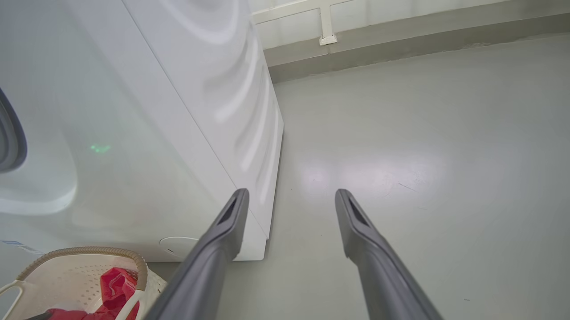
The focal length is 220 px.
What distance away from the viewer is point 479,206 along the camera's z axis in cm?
39.5

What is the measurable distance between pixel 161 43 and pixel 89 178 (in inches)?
6.60

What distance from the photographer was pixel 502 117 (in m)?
0.52

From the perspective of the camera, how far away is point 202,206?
26.8cm

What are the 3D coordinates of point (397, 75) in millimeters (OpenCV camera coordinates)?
(403, -362, 765)

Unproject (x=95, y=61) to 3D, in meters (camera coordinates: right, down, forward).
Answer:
(-0.127, -0.078, 0.143)

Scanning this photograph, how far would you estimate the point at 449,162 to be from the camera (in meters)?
0.47

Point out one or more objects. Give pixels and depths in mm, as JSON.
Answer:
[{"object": "basket", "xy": [89, 253], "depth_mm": 365}]

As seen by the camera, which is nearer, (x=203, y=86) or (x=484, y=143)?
(x=203, y=86)

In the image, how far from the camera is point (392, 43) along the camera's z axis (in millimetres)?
806

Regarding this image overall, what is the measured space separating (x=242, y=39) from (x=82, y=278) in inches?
22.27

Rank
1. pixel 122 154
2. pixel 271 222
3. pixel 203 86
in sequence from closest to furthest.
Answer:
1. pixel 122 154
2. pixel 203 86
3. pixel 271 222

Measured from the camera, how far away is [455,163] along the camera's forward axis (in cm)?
46.9

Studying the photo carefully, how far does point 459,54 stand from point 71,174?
1123 mm

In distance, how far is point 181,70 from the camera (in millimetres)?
223

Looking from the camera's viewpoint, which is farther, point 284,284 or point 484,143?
point 484,143

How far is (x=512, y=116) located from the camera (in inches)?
20.28

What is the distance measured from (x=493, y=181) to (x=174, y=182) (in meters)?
0.56
